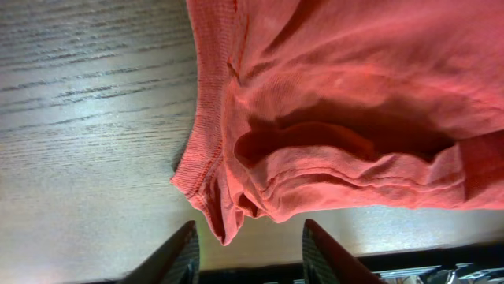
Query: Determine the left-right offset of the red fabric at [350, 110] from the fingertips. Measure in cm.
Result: It's 4.0 cm right.
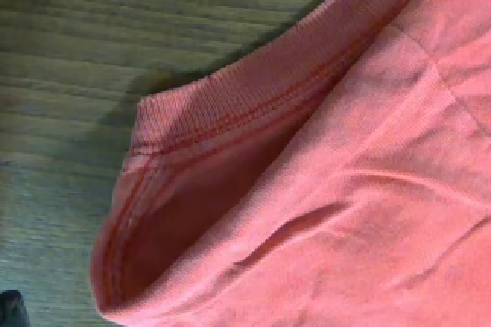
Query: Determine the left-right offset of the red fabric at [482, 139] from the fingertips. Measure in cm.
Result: It's 7.1 cm right.
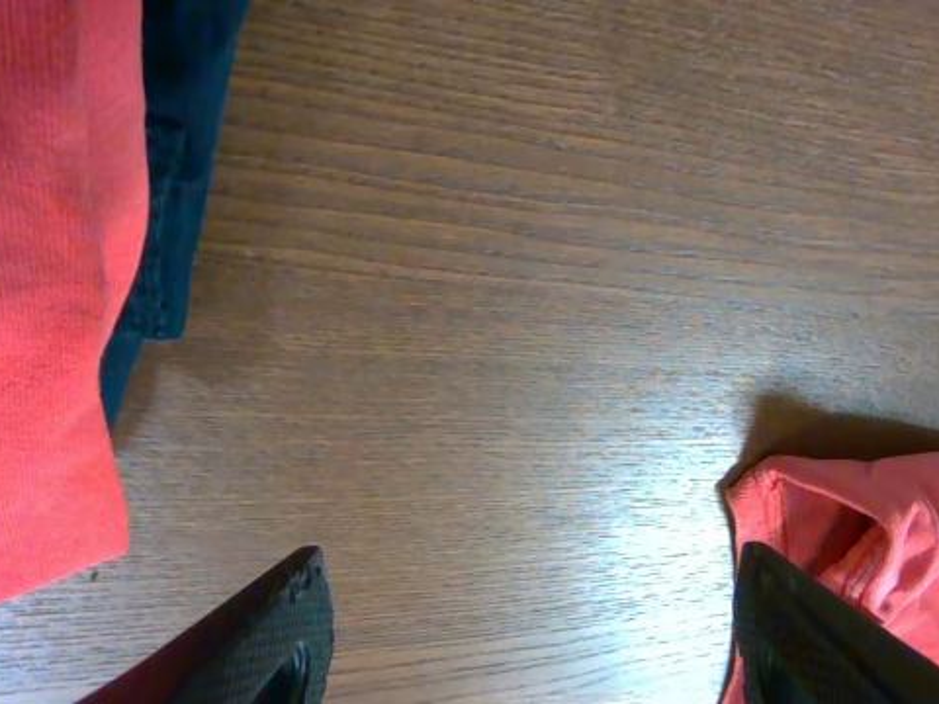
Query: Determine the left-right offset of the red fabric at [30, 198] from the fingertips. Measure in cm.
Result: It's 7.3 cm left.
